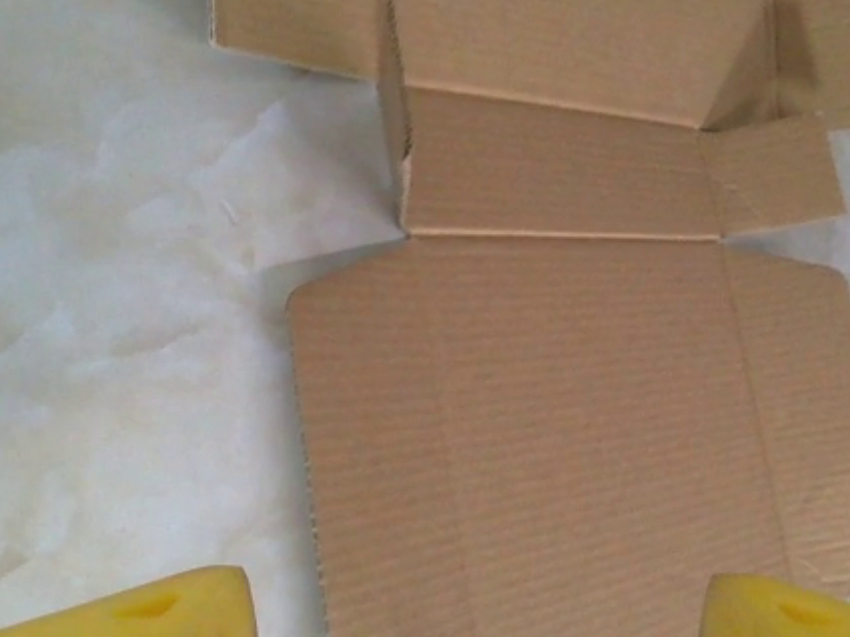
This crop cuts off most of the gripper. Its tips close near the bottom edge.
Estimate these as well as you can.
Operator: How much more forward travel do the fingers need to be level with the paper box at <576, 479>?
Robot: Approximately 13.5 centimeters.
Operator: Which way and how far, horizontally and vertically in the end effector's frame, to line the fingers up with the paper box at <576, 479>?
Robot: Go 3.1 centimeters right and 8.3 centimeters down.
